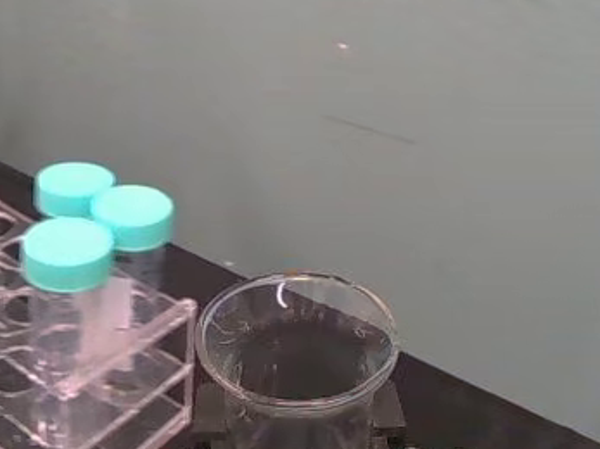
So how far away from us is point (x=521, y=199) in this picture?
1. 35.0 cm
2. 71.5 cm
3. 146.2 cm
2.
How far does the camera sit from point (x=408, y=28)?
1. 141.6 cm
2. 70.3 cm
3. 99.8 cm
2.
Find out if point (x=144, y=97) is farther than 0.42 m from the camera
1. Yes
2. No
1.
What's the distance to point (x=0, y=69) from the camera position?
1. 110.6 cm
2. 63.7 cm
1.
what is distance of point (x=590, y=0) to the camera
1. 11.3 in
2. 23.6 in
2.
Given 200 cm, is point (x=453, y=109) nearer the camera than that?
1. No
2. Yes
2.
